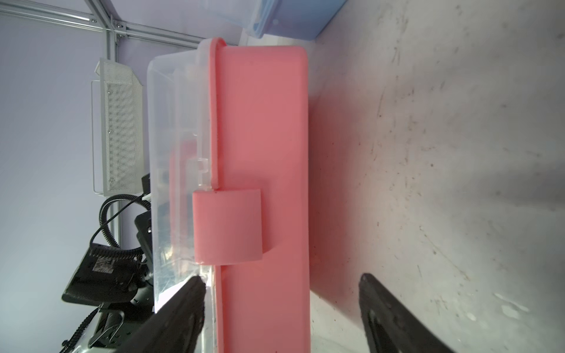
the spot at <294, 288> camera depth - 149 mm.
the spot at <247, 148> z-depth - 139 mm.
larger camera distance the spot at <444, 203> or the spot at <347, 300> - The spot at <347, 300>.
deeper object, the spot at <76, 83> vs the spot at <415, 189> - The spot at <76, 83>.
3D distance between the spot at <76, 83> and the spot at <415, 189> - 894 mm.
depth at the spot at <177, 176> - 150 mm.
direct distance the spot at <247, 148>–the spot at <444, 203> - 126 mm.
